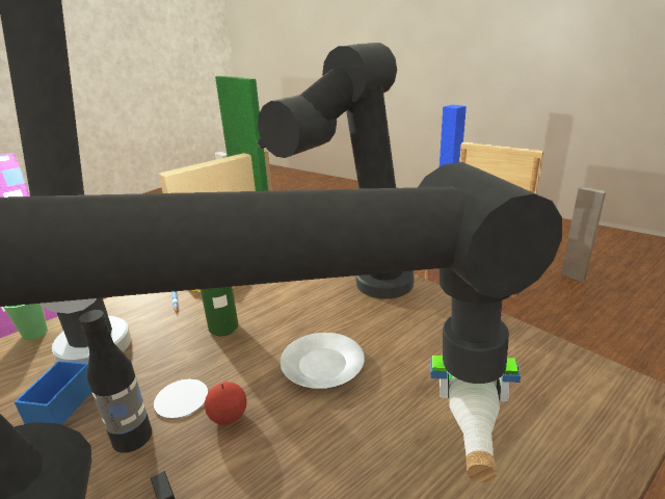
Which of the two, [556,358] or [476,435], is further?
[556,358]

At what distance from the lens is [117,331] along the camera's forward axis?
91.5 centimetres

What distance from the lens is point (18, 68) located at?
671 mm

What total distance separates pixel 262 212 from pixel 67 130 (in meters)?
0.547

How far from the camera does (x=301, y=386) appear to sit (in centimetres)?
80.2

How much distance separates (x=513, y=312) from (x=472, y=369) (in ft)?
7.049

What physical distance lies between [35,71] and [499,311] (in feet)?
2.398

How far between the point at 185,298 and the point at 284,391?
1.355 feet

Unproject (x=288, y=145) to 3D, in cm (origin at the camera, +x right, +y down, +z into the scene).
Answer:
(-8.2, -19.5, 84.5)

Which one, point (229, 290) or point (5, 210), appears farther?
point (229, 290)

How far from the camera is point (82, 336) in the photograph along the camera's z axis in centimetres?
86.0

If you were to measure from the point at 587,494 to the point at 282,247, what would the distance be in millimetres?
551

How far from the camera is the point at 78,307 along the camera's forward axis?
0.819 meters

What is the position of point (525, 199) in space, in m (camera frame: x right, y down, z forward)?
(0.171, -0.045, 0.401)

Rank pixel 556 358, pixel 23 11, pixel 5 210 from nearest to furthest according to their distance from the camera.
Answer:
pixel 5 210 < pixel 23 11 < pixel 556 358

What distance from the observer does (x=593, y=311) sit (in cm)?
246.2

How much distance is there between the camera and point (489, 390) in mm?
551

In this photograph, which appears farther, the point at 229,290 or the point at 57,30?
the point at 229,290

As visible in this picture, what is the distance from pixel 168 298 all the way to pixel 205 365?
28.5cm

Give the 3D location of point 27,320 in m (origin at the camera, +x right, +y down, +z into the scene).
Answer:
(-0.630, 0.147, 0.935)

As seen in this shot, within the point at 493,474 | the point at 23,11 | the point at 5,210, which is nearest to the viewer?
the point at 5,210

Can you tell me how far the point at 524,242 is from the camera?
0.423 meters

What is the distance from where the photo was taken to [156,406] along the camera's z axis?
0.767m
